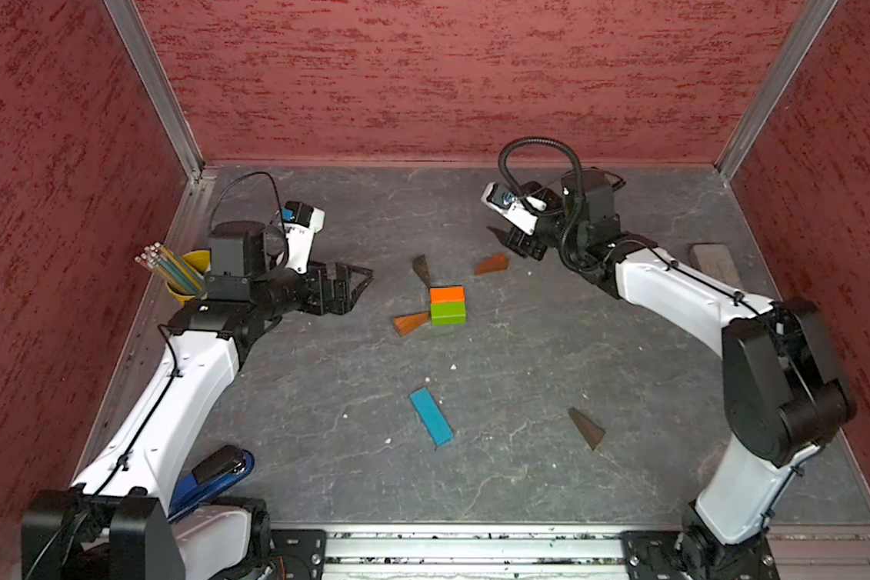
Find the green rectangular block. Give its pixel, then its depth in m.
(441, 313), 0.968 m
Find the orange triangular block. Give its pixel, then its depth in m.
(405, 325), 0.960 m
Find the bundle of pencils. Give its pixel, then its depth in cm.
(177, 269), 89.2 cm
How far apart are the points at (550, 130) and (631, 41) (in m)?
0.24
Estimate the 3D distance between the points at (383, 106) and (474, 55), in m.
0.22
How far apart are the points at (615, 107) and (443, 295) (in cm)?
52.6
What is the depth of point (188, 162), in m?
1.24
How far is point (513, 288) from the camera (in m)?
1.04
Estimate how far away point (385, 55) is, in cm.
103.8
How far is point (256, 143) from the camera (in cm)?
122.9
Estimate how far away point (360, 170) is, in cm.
123.5
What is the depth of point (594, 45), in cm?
102.6
